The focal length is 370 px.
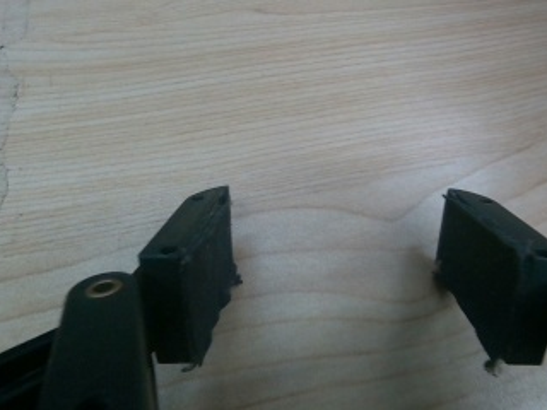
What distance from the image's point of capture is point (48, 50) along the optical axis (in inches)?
6.13

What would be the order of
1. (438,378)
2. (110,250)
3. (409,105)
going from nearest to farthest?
(438,378), (110,250), (409,105)

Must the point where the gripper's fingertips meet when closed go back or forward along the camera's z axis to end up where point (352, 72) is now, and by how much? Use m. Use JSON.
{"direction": "forward", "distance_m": 0.029}

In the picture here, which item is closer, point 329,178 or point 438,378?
point 438,378

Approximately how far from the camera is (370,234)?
108 millimetres

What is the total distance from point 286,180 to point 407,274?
0.153ft

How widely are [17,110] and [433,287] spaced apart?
0.15 meters

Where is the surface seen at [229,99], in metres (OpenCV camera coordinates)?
(-0.016, -0.038, 0.138)

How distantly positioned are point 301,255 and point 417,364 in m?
0.04

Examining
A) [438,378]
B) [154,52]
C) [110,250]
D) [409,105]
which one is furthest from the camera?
[154,52]

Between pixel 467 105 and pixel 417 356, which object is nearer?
pixel 417 356

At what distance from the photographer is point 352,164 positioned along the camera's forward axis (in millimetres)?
121

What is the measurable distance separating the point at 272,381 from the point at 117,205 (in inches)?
2.76

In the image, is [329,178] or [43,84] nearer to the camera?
[329,178]

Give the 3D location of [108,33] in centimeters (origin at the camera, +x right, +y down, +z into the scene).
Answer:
(-6.8, -7.1, 15.9)

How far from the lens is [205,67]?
0.481 feet

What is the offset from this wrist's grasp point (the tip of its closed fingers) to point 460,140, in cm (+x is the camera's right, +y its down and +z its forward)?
(4.6, -3.0, 1.0)

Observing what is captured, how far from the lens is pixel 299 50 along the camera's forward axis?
0.488ft

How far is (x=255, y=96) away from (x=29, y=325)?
0.10 meters

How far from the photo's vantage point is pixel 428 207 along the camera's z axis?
111mm

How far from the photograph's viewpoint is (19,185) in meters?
0.12

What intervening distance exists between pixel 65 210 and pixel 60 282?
23 millimetres

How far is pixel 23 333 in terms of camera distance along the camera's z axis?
101 mm

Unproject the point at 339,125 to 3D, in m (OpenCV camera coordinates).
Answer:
(0.023, -0.028, 0.129)

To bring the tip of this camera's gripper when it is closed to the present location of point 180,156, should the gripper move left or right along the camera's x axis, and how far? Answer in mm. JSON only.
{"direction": "left", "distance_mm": 49}

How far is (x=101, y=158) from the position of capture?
12.8 cm

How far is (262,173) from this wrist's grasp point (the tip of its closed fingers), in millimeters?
30
